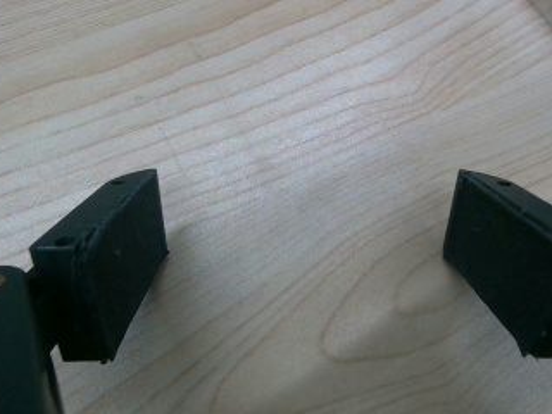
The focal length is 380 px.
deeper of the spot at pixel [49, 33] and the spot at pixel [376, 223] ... the spot at pixel [49, 33]
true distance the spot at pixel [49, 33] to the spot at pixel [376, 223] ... 132 millimetres
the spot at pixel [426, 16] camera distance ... 140 millimetres
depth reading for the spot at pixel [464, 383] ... 88 millimetres
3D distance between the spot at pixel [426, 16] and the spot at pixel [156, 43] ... 101 millimetres
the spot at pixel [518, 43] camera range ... 135 millimetres
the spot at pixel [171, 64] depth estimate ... 130 millimetres
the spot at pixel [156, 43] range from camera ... 134 millimetres
